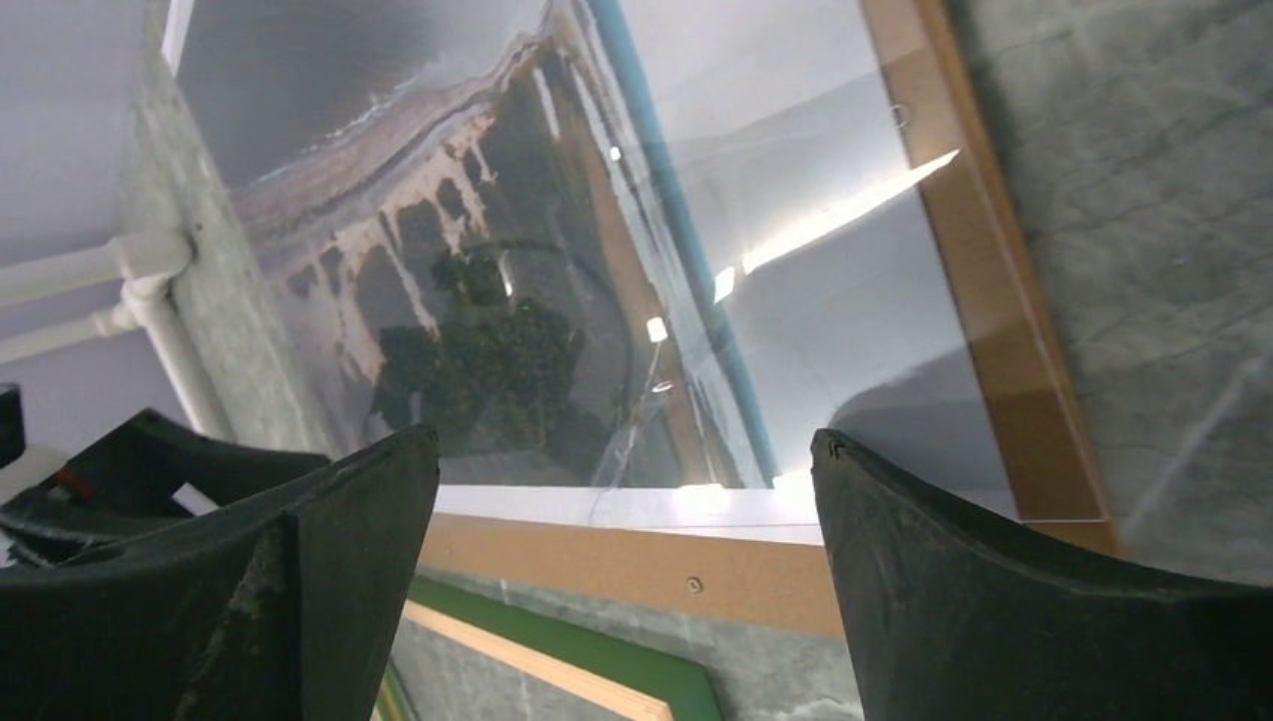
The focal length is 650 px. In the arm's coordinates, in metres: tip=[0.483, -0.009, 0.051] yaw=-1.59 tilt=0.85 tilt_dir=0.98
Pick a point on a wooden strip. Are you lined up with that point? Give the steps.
Wooden strip: pixel (568, 676)
Spot straight below the gripper: (719, 386)
Error right in the picture ≈ -0.058 m
Error up in the picture ≈ -0.152 m
Picture right, in the arm's axes = (cos(yaw), sin(yaw)) = (cos(-1.59), sin(-1.59)) = (-0.019, -1.000)
Picture up, in the arm's axes = (-sin(yaw), cos(yaw)) = (1.000, -0.019)
Move = error right × picture right + error up × picture up = -0.058 × (-0.019, -1.000) + (-0.152) × (1.000, -0.019) = (-0.151, 0.061) m
Goal = tip + move = (0.483, -0.009) + (-0.151, 0.061) = (0.332, 0.052) m
Distance to move = √((-0.151)² + 0.061²) = 0.163 m
Lined up (within 0.02 m)? 0.163 ≥ 0.02, so no
